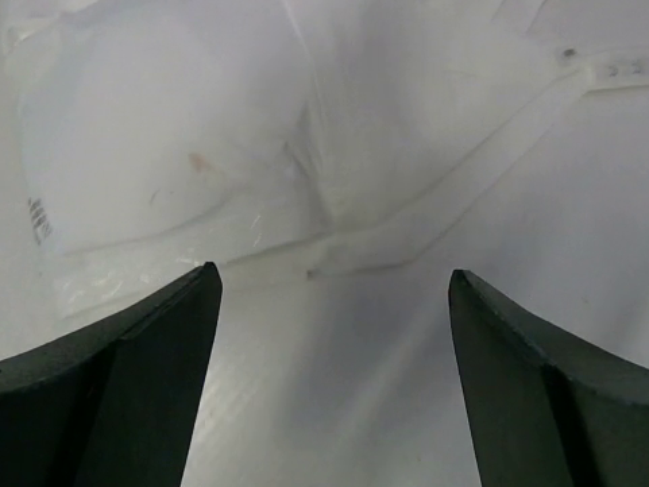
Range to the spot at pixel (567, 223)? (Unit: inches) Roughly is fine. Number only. 9
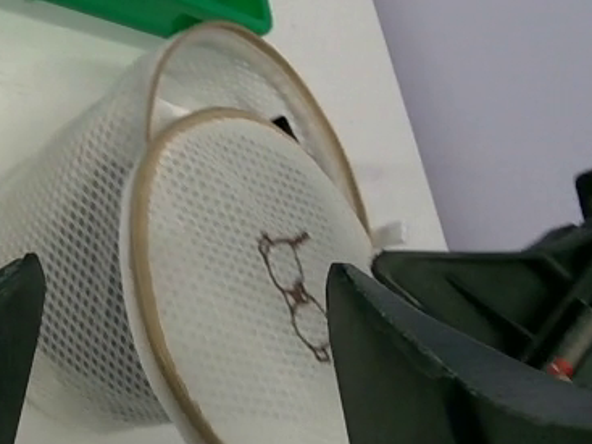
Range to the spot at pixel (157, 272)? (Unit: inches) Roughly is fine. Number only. 8
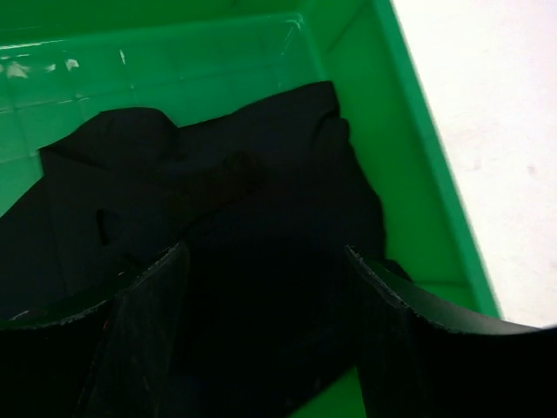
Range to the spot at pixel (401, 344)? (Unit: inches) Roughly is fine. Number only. 3
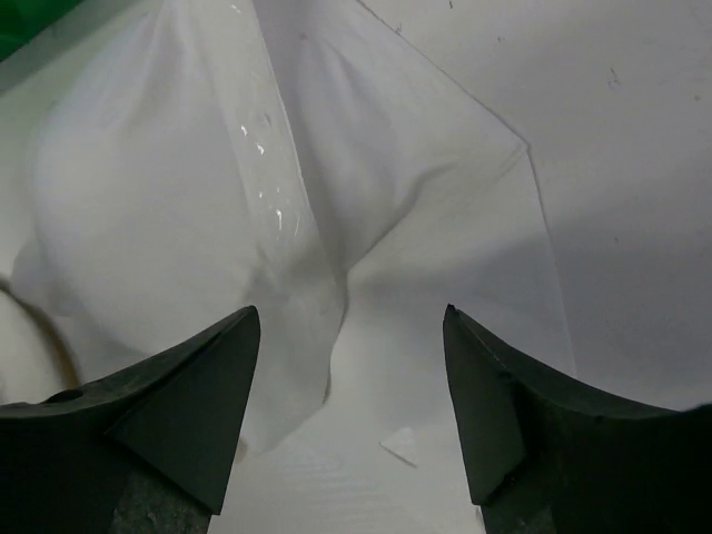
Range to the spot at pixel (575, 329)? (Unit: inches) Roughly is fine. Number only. 6
